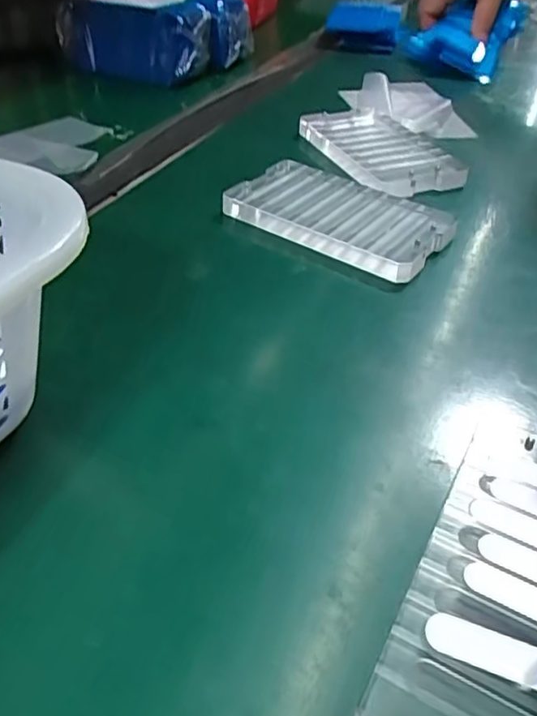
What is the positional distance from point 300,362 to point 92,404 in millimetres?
90

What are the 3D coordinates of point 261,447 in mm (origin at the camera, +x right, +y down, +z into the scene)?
(-3, 34, 236)

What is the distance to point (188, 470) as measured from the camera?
22.8cm

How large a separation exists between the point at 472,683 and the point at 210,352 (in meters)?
0.17

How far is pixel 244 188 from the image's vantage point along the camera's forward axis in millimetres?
370

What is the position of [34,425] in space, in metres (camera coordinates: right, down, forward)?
(-0.086, 0.025, 0.230)

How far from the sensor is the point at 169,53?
536 millimetres

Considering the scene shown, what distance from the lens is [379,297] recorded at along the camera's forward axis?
315 mm

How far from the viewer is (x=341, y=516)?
21.5 cm

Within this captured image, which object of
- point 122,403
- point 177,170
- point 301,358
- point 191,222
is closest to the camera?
point 122,403

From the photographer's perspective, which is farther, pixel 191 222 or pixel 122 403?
pixel 191 222

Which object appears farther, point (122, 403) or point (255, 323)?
point (255, 323)

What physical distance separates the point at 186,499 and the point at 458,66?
0.53 metres

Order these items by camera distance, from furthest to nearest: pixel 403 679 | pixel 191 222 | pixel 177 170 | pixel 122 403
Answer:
pixel 177 170, pixel 191 222, pixel 122 403, pixel 403 679

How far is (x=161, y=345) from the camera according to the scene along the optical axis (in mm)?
280

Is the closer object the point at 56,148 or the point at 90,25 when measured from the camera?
the point at 56,148

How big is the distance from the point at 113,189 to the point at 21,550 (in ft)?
0.82

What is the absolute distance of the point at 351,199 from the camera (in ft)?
1.20

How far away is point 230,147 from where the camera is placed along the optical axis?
0.46 meters

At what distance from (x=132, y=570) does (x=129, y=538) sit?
1.2 cm

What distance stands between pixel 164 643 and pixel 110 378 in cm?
11.1

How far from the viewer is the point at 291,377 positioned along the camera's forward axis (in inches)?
10.53

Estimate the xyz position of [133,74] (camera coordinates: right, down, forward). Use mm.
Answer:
(-122, -256, 557)
